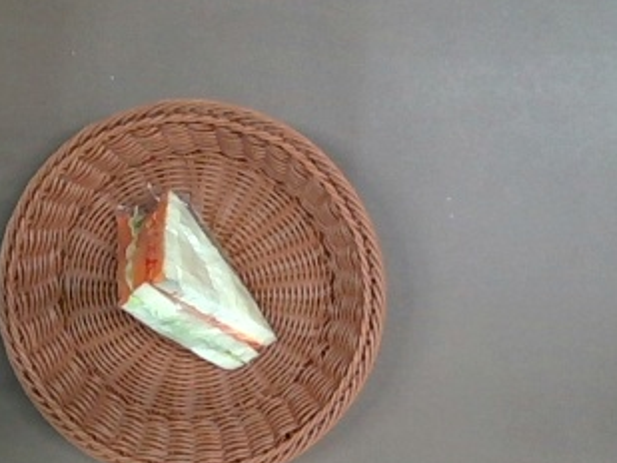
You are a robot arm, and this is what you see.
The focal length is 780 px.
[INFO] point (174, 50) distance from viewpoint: 24.0 in.
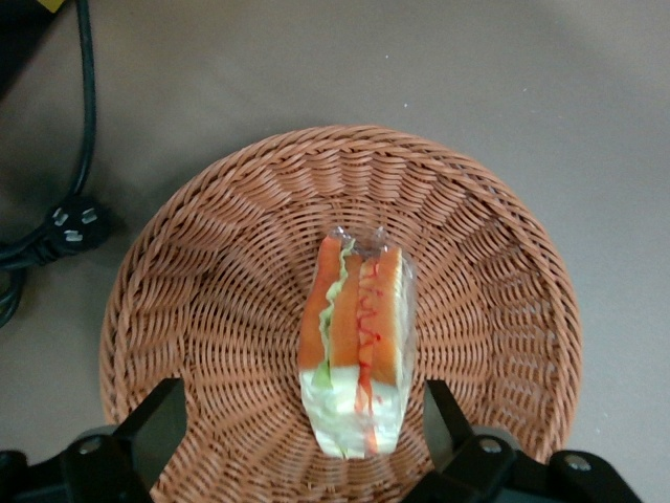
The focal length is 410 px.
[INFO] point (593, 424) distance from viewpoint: 12.5 in.
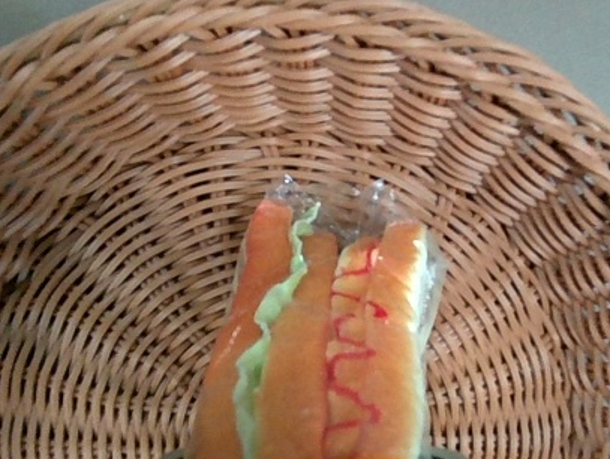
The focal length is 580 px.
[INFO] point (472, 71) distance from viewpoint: 6.4 in.
